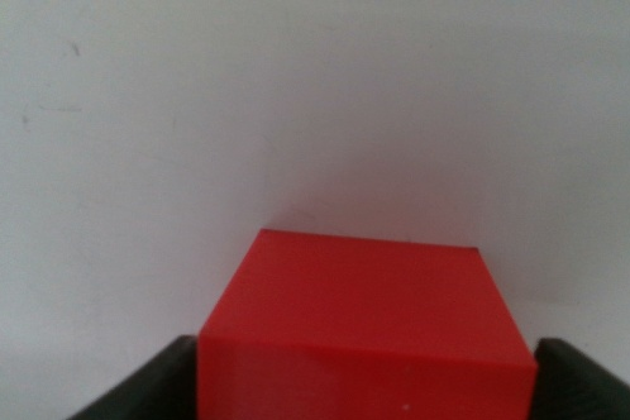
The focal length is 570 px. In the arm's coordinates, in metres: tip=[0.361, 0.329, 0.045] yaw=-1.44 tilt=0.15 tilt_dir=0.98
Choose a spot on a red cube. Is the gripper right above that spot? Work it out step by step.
Red cube: at (366, 342)
Where the gripper would land: (365, 379)
Offset right in the picture ≈ 0.001 m
Offset up in the picture ≈ 0.021 m
Picture right, in the arm's axes = (cos(yaw), sin(yaw)) = (cos(-1.44), sin(-1.44)) = (0.130, -0.991)
Picture up, in the arm's axes = (-sin(yaw), cos(yaw)) = (0.991, 0.130)
Move = offset right × picture right + offset up × picture up = 0.001 × (0.130, -0.991) + 0.021 × (0.991, 0.130) = (0.021, 0.002) m
Goal = tip + move = (0.361, 0.329) + (0.021, 0.002) = (0.382, 0.331) m
Length of the move = √(0.021² + 0.002²) = 0.021 m
Lined up (within 0.02 m)? 0.021 ≥ 0.02, so no
